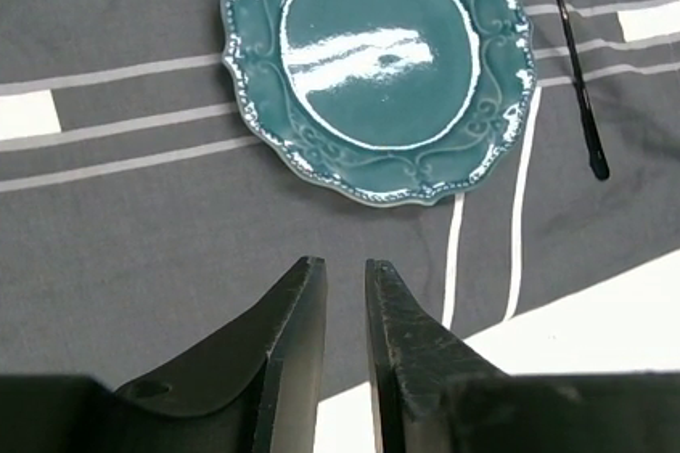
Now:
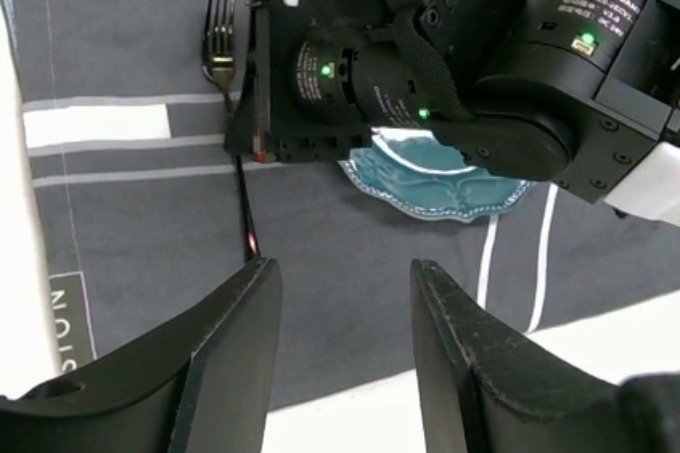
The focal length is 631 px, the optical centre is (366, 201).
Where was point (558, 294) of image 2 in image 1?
[535, 277]
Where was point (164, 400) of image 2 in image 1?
on the gripper
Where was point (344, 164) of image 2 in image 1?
[280, 148]
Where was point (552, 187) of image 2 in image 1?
[523, 153]
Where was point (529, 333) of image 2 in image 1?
[505, 321]
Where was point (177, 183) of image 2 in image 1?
[75, 189]
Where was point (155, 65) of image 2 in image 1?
[30, 40]
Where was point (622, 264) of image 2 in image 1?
[604, 233]
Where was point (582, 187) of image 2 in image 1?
moved
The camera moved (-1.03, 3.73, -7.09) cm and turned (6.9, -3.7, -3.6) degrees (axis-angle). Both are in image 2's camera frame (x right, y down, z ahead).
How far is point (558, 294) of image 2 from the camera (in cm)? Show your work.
In image 1: (535, 277)
Lens distortion: small
Without the rotation = (535, 277) rotated by (-6.9, 3.7, 3.6) degrees = (576, 370)
Shift in y = 370 - 294 = 76 px
Pixels from centre = 370 - 201 = 169 px
Depth = (focal length * move down - pixels from centre * move ahead) / shift = (631 * 3.73 - 169 * (-7.09)) / 76 = (2353.63 - (-1198.21)) / 76 = 3551.84 / 76 = 46.7 cm
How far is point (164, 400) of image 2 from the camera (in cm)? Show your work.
In image 1: it moves with the camera, so can't triangulate
Depth ≈ 7.0 cm
